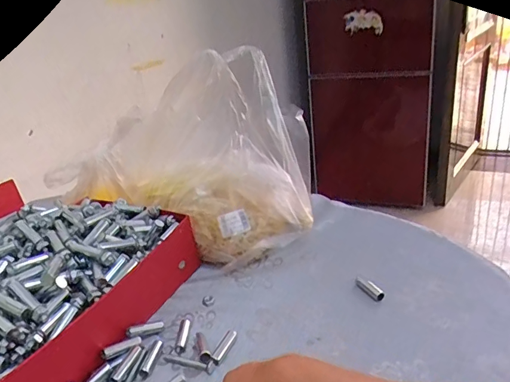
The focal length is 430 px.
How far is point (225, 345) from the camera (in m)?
0.441
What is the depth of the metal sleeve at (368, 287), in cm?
50.2
